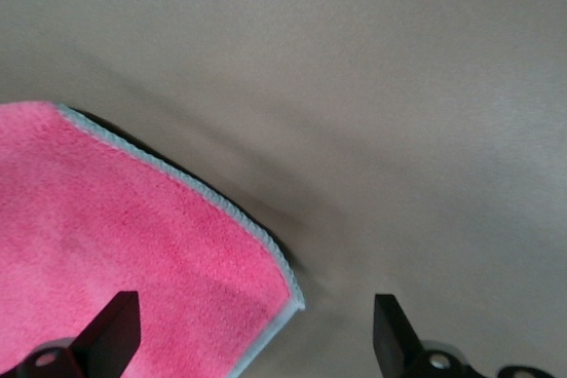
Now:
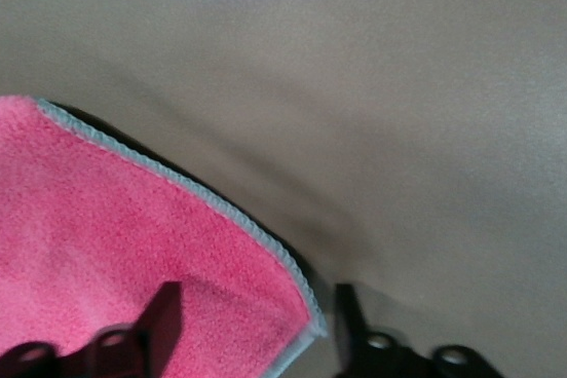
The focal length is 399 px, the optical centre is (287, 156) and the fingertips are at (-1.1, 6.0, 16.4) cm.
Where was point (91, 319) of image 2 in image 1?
[97, 300]
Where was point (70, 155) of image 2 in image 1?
[85, 153]
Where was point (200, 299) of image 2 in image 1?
[195, 281]
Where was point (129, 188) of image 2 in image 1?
[135, 183]
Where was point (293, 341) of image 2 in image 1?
[275, 317]
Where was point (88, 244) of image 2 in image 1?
[97, 232]
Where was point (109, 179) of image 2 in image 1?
[118, 174]
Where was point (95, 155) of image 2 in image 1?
[107, 154]
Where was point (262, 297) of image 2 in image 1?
[249, 279]
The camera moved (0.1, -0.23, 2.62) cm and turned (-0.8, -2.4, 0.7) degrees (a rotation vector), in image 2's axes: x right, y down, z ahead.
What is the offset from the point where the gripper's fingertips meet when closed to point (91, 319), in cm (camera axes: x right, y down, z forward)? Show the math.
Same point in image 1: (97, 300)
Lens distortion: small
Without the rotation = (97, 300) rotated by (0.8, 2.4, -0.7) degrees = (120, 293)
Shift in x = 120 − 91 = 29 px
Pixels from centre = 120 − 287 = -167 px
Depth = (focal length × move right − pixels from centre × move ahead) ÷ shift = (399 × 0.1 − (-167) × 2.62) ÷ 29 = (39.9 − (-437.54)) ÷ 29 = 477.44 ÷ 29 = 16.5 cm
Right of the camera = (x − centre x) × depth ÷ focal length = (91 − 287) × 16.5 ÷ 399 = -8.1 cm
Down from the camera = (y − centre y) × depth ÷ focal length = (319 − 156) × 16.5 ÷ 399 = 6.7 cm
Offset = (right, down, depth) − fingertips = (-8.1, 6.7, 16.5) − (-1.1, 6.0, 16.4) = (-7.0, 0.7, 0.1) cm
Between the fingers? no
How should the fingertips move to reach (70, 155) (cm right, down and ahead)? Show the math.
Same point in image 1: (85, 153)
Lens distortion: small
Without the rotation = (85, 153) rotated by (0.8, 2.4, -0.7) degrees = (105, 150)
Shift in x = 105 − 70 = 35 px
Pixels from centre = 105 − 287 = -182 px
Depth = (focal length × move right − pixels from centre × move ahead) ÷ shift = (399 × 0.1 − (-182) × 2.62) ÷ 35 = (39.9 − (-476.84)) ÷ 35 = 516.74 ÷ 35 = 14.8 cm
Right of the camera = (x − centre x) × depth ÷ focal length = (70 − 287) × 14.8 ÷ 399 = -8.0 cm
Down from the camera = (y − centre y) × depth ÷ focal length = (155 − 156) × 14.8 ÷ 399 = 0.0 cm
Offset = (right, down, depth) − fingertips = (-8.0, 0.0, 14.8) − (-1.1, 6.0, 16.4) = (-6.9, -6.0, -1.6) cm
Between the fingers? no
